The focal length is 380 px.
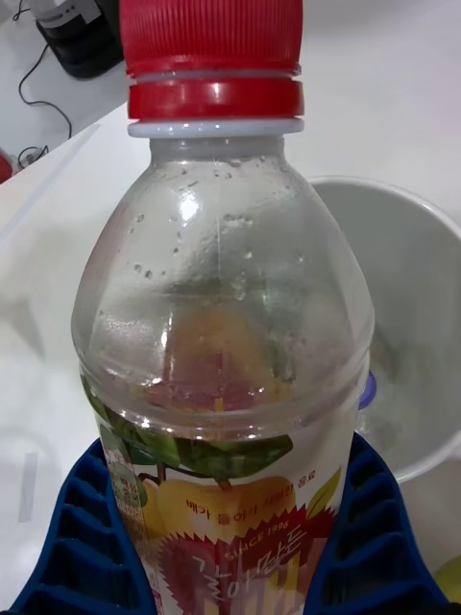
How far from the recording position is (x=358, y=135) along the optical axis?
21.46 inches

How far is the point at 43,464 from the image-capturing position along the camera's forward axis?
489mm

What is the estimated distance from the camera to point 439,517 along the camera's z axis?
0.38 metres

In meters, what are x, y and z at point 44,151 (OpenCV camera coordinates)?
(-0.922, -0.807, 1.895)

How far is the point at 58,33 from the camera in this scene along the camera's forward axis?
6.183 feet

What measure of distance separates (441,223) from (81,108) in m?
2.20

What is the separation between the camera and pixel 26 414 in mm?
519

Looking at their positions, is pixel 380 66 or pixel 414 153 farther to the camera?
pixel 380 66

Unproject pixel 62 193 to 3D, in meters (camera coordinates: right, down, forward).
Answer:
(-0.280, -0.200, 0.642)

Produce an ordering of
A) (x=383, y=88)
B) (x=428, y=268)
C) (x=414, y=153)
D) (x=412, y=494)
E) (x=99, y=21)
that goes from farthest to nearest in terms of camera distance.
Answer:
(x=99, y=21), (x=383, y=88), (x=414, y=153), (x=412, y=494), (x=428, y=268)

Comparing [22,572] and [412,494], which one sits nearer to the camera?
[412,494]

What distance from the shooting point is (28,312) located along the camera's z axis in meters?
0.58

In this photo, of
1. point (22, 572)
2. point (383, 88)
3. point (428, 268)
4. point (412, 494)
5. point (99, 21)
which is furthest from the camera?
point (99, 21)

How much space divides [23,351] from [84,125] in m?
1.75

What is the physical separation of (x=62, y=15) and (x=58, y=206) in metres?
1.81

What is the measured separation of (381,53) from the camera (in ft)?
1.93

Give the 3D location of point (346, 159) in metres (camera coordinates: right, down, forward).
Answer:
(0.171, -0.215, 0.536)

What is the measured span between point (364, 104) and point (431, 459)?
0.54 m

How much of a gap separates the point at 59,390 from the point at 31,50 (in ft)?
8.44

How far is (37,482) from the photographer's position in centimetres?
48.1

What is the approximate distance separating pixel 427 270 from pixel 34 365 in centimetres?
51.5

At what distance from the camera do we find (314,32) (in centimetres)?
63.6

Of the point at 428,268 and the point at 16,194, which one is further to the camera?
the point at 16,194
